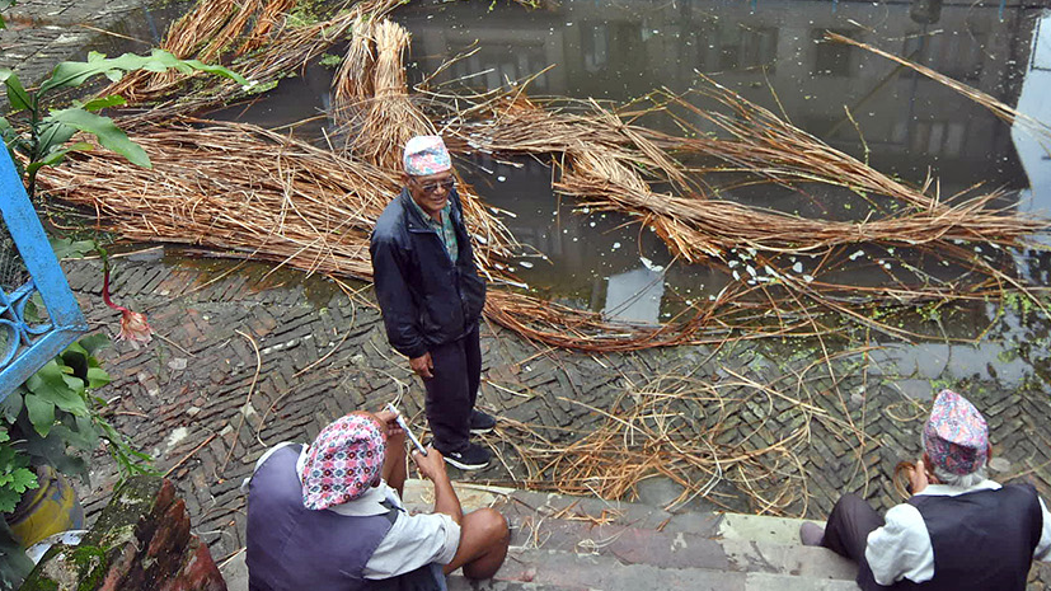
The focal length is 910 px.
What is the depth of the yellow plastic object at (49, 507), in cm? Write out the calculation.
Edge pixels: (6, 518), (76, 492)
Real size ≈ 21.2 cm
Apparent size = √((76 − 6)² + (518 − 492)²) = 75 px
Distance = focal length × real size ÷ apparent size = 910 × 21.2 ÷ 75 = 257.2 cm
